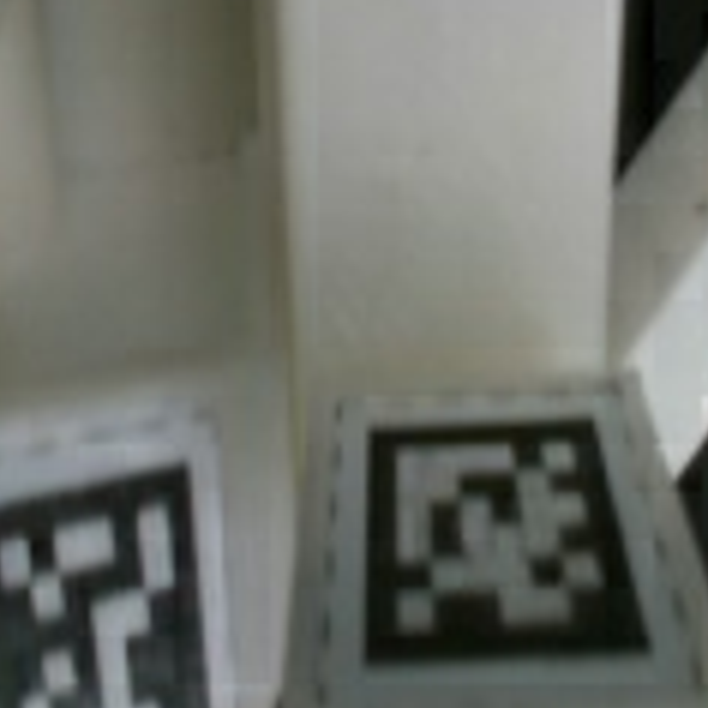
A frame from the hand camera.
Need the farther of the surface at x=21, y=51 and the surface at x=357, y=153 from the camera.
surface at x=21, y=51
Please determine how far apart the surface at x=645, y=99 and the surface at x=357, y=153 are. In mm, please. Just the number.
99
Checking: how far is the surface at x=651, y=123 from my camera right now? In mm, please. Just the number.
194
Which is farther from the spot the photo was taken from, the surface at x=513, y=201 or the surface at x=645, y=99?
surface at x=645, y=99
